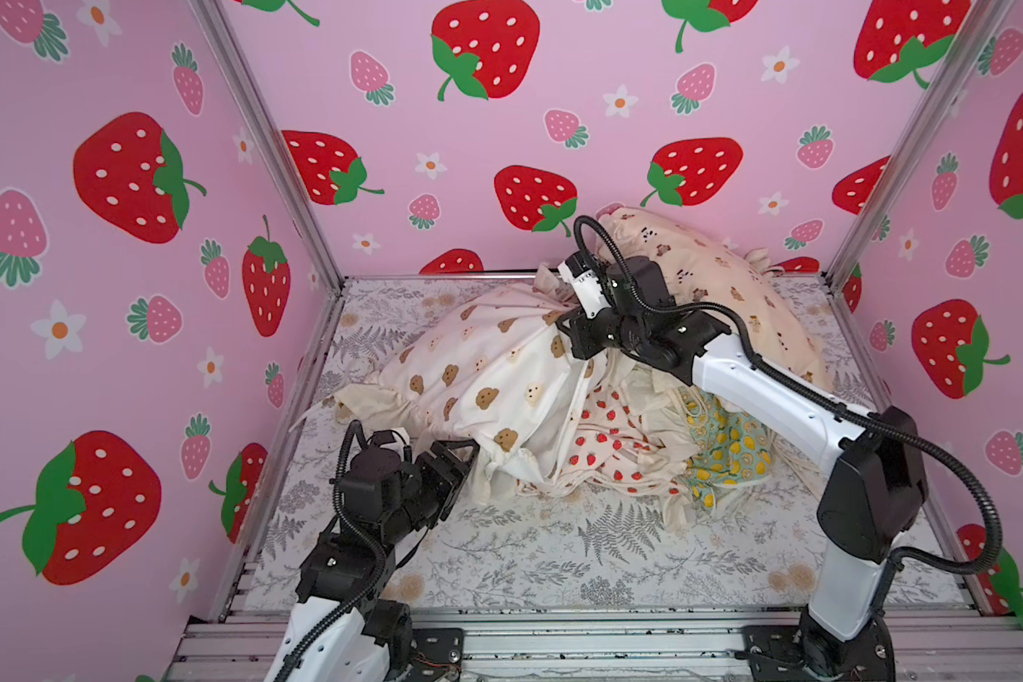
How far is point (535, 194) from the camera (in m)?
1.130
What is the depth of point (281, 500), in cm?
91.2
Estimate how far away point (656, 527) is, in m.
0.878
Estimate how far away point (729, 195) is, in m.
1.120
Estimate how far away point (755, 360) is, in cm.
55.6
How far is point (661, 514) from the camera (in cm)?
88.6
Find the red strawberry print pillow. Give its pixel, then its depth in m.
(628, 436), 0.905 m
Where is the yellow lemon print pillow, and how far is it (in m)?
(731, 446), 0.881 m
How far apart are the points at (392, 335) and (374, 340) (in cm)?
3.8
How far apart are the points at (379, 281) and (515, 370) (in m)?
0.589
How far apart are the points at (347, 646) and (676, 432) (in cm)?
55.8
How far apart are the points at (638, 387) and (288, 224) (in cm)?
79.0
